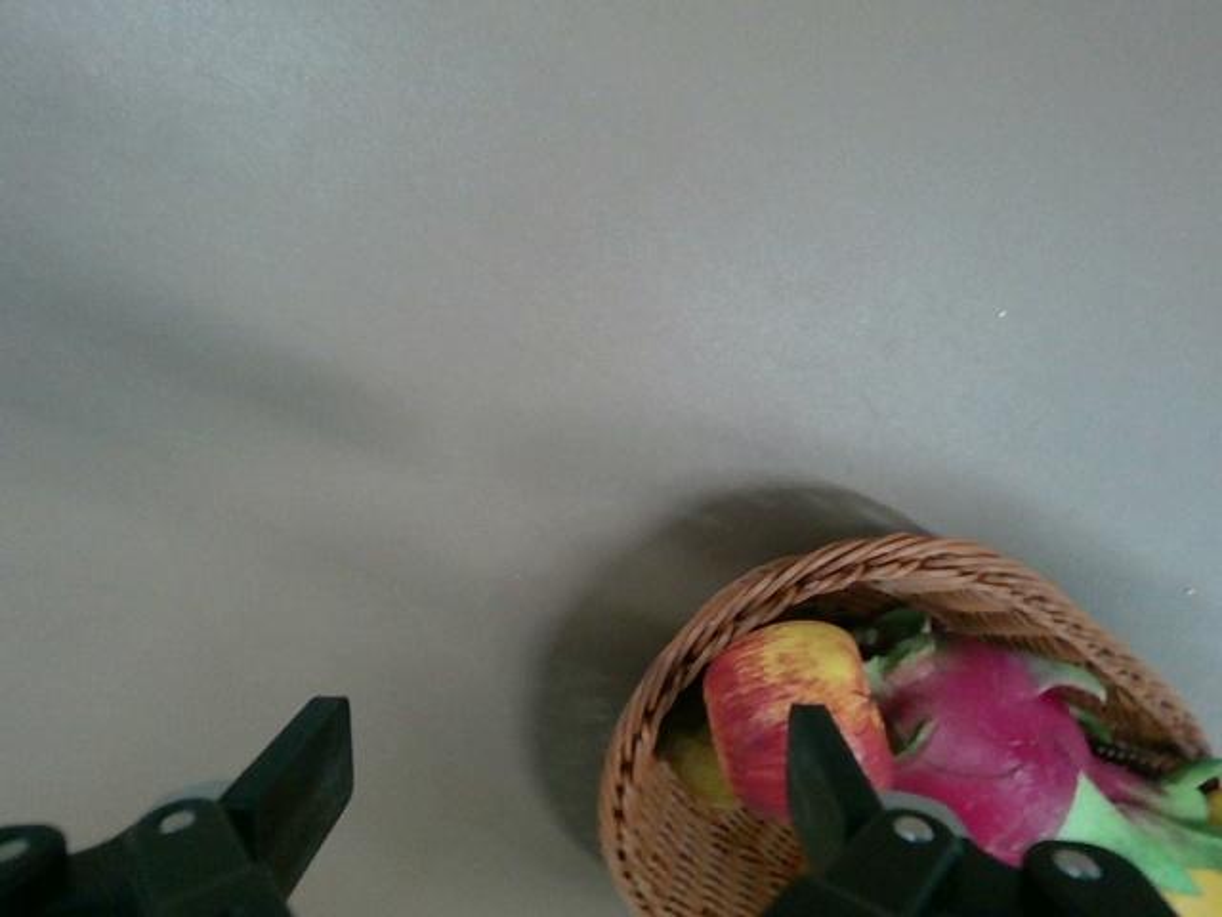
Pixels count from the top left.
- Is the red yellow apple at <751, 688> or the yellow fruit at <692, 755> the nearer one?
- the red yellow apple
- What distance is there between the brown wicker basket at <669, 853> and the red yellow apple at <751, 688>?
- 14.1 cm
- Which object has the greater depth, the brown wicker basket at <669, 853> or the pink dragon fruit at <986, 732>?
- the brown wicker basket
